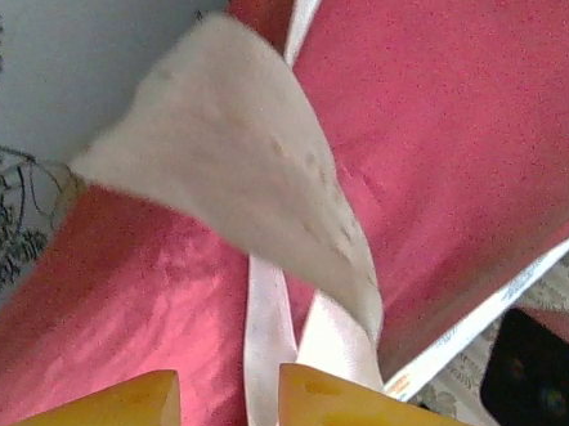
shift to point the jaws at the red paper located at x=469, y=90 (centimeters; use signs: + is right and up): (+7.0, +4.0)
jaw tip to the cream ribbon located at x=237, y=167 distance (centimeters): 4.2
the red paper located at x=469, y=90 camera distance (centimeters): 14.1
